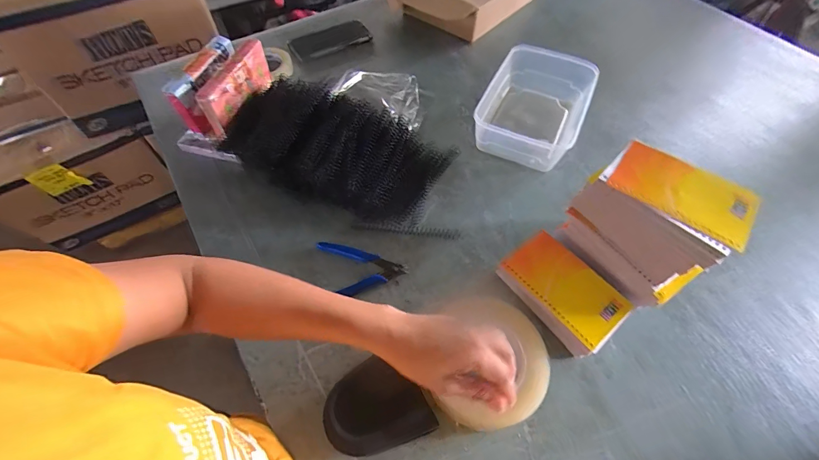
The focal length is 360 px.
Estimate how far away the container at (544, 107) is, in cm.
62.3
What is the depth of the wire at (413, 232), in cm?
52.2
